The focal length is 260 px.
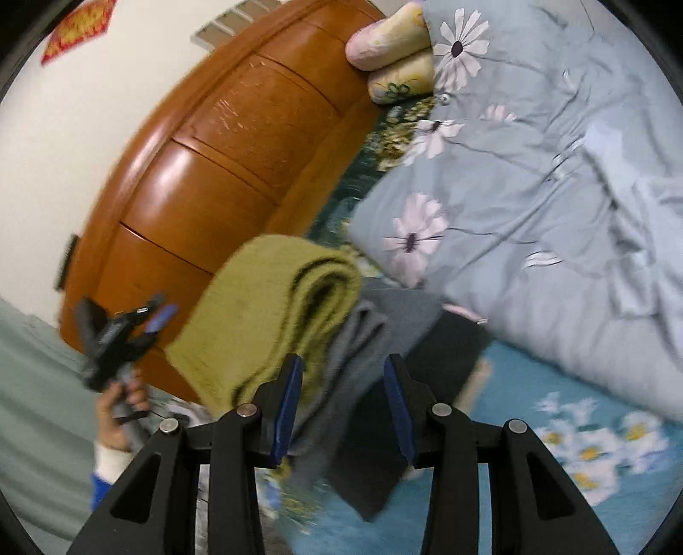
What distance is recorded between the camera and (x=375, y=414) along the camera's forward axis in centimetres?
17.6

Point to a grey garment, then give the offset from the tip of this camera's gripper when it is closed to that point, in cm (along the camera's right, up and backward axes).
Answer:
(363, 341), offset (1.5, 0.3, -5.2)

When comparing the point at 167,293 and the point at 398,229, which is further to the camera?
the point at 167,293

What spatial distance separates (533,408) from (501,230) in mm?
246

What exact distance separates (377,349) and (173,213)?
2.136 ft

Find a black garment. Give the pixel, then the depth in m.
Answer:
(448, 354), 0.185 m

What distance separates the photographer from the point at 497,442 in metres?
0.061

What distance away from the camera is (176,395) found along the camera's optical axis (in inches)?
26.96

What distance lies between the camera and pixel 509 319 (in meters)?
0.273

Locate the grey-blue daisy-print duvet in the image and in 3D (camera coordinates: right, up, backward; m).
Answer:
[533,170], at (0.297, 0.190, -0.290)

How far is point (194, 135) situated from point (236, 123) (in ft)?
0.400

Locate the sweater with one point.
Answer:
(273, 311)

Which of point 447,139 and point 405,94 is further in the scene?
point 405,94

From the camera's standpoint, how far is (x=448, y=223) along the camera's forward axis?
36.0 cm

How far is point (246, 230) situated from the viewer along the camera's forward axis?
0.701 metres

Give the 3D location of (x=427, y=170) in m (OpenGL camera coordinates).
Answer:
(0.160, 0.225, -0.427)

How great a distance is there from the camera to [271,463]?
6.5cm

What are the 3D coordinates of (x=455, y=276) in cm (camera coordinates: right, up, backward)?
(15.7, 2.3, -33.6)

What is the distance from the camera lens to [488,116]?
13.74 inches

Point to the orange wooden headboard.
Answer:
(222, 170)

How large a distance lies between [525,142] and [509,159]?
0.051m

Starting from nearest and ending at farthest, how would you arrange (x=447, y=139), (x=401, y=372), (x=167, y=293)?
(x=401, y=372) < (x=447, y=139) < (x=167, y=293)
